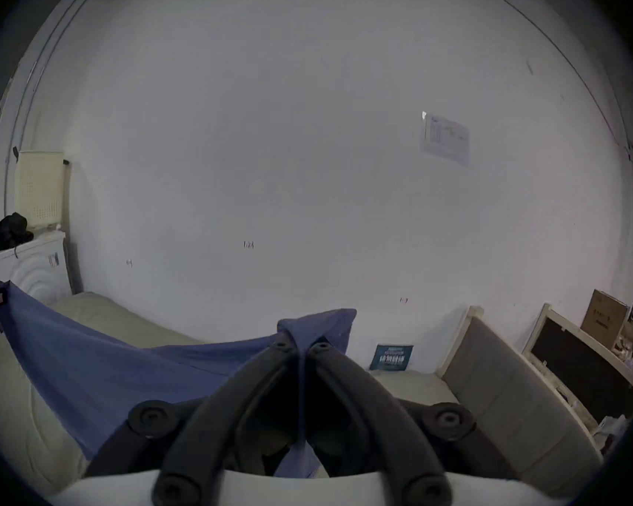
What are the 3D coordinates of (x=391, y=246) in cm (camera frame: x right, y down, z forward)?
(27.0, -2.1, 72.9)

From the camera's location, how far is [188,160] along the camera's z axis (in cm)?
64.6

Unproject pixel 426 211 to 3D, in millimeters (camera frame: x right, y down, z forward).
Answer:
(404, -149, 697)

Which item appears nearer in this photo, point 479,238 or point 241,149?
point 241,149

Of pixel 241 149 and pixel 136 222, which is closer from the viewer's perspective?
pixel 241 149

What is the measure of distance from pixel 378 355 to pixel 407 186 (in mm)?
701

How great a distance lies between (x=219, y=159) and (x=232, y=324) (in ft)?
2.14

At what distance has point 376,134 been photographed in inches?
24.99

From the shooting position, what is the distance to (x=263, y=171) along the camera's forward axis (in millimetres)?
665

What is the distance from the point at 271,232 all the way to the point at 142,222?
60.3cm

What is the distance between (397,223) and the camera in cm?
71.0

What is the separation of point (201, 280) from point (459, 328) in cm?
113.2

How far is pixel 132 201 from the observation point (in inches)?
26.83

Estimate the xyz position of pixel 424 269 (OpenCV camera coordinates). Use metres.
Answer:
(0.419, 0.067, 0.748)

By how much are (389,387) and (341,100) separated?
1095 mm

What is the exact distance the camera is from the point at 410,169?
66.3cm

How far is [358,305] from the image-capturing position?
0.78 m

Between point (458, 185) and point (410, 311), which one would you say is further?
point (410, 311)

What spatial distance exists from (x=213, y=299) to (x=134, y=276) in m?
0.47

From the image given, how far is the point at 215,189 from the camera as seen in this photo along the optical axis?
67.7cm

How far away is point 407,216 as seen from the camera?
0.70m
